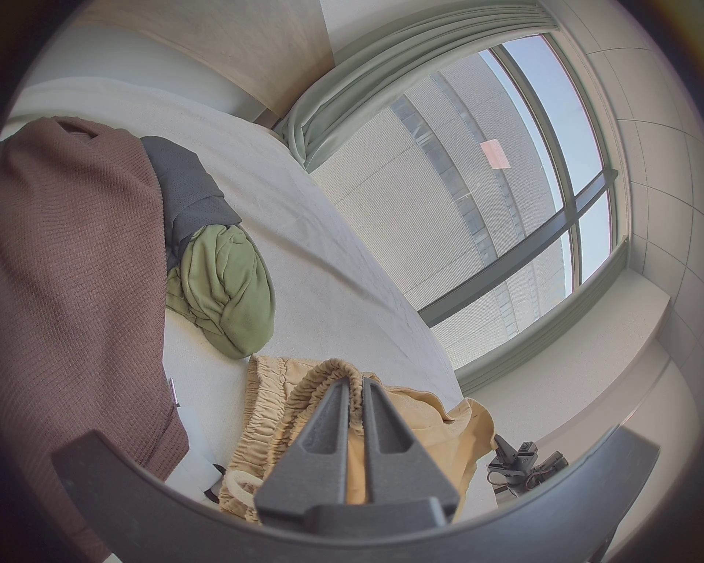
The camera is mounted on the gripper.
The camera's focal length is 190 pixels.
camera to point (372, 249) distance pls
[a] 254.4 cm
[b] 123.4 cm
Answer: b
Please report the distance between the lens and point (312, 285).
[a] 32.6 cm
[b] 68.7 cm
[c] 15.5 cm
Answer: a
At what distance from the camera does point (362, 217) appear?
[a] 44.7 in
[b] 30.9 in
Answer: a
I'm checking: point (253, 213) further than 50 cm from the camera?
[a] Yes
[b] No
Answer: b
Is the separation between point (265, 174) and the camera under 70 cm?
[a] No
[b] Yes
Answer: b
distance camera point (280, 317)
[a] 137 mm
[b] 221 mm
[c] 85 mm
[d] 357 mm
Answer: b
